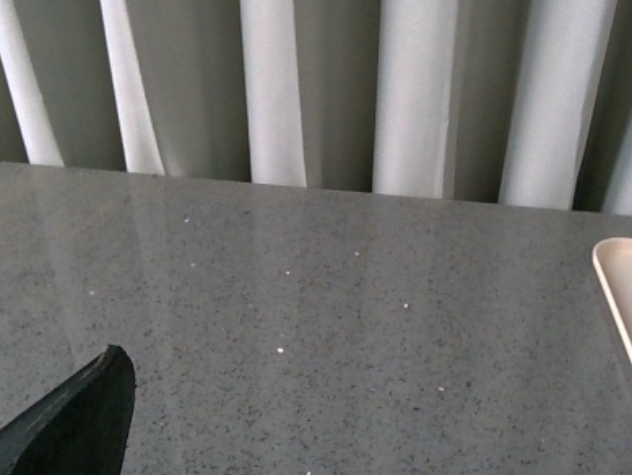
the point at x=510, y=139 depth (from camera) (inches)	25.1
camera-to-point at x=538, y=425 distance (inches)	16.0
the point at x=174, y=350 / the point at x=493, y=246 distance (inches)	11.8
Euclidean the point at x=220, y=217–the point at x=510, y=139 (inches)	11.7
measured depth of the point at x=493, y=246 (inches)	23.1
